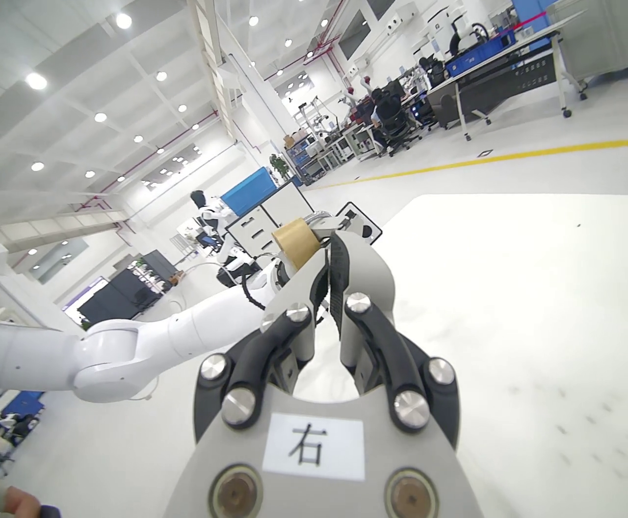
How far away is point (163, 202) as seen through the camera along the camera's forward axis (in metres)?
6.41

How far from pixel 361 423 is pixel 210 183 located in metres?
7.43

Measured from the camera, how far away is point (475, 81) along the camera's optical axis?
2.67 m

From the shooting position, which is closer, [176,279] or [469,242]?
[469,242]

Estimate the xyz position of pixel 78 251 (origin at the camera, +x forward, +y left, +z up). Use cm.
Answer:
(514.1, 584.2, -26.2)

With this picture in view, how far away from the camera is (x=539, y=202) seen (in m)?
0.40

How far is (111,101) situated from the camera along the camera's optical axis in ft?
13.49

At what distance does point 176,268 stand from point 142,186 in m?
2.49

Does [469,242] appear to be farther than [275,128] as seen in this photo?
No

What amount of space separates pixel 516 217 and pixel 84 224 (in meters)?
7.91

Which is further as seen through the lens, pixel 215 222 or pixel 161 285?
pixel 161 285

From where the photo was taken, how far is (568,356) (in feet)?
0.70

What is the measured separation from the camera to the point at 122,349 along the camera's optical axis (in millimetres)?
381

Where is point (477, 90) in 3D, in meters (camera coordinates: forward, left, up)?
(2.744, -1.934, 1.837)

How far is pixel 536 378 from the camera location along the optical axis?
0.22m

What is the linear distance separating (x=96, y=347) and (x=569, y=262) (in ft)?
2.42

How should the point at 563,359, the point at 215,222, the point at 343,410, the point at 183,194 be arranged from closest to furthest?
the point at 343,410 → the point at 563,359 → the point at 215,222 → the point at 183,194

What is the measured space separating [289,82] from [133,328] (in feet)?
25.28

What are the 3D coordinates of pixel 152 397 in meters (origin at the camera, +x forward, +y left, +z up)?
(2.432, 1.901, -1.778)

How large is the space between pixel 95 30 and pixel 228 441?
5123 millimetres

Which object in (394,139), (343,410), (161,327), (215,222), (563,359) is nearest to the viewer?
(343,410)

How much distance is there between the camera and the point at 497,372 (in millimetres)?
246

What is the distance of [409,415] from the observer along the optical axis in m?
0.06
